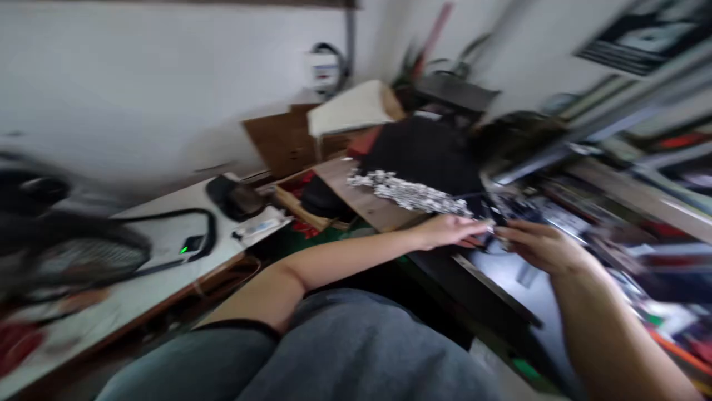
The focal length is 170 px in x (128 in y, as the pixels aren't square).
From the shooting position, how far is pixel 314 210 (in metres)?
0.687

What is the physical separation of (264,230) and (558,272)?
832mm

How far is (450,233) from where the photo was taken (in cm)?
26.5

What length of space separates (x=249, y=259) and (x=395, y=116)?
1.029 m

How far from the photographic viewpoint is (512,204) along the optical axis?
43.5cm

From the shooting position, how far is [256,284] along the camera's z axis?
228 millimetres

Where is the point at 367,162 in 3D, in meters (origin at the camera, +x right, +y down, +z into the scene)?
(0.009, -0.108, 0.395)

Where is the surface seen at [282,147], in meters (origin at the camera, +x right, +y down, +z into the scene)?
(-0.453, -0.375, 0.969)

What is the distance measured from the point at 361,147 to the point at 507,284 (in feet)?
1.578

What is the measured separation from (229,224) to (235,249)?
129mm

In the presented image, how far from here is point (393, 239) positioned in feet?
0.857

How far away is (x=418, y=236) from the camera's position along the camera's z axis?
10.32 inches

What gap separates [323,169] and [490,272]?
45.1 centimetres

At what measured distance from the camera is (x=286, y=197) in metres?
0.717

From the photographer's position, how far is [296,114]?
0.865 metres

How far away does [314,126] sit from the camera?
2.255ft

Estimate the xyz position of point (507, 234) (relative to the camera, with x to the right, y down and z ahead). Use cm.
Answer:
(23.8, 7.9, 28.6)
